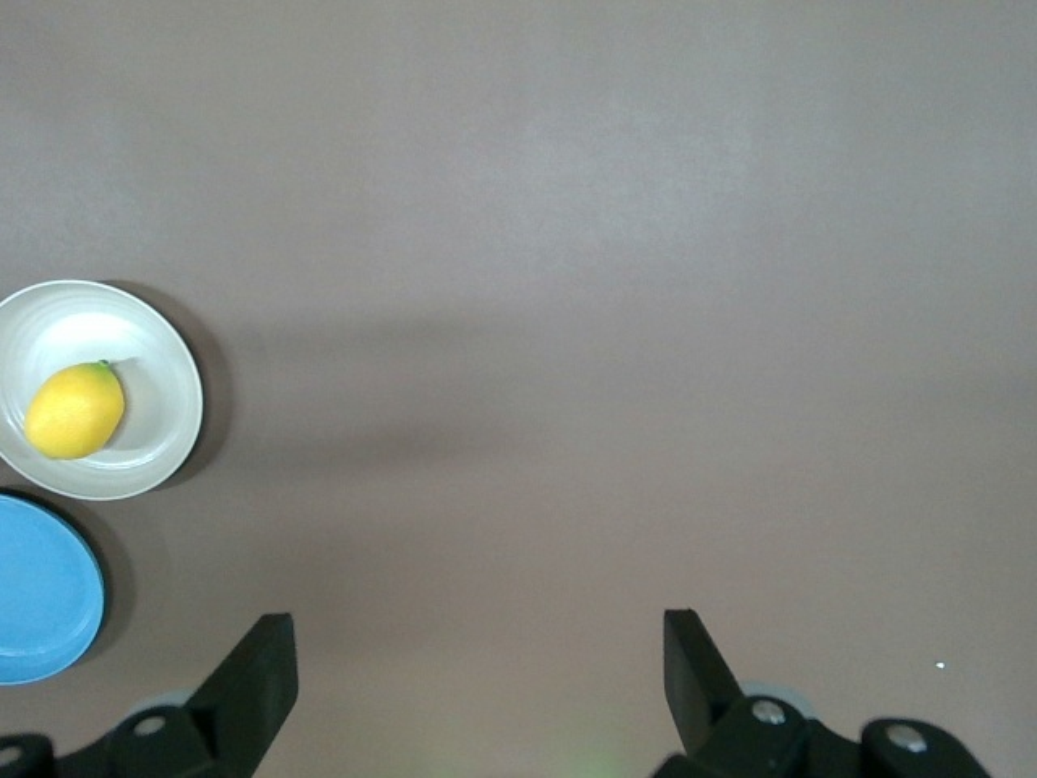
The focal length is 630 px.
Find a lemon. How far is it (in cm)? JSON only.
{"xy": [73, 414], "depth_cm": 51.7}
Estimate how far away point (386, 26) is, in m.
0.51
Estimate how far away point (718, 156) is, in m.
0.54
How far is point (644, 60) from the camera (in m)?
0.52
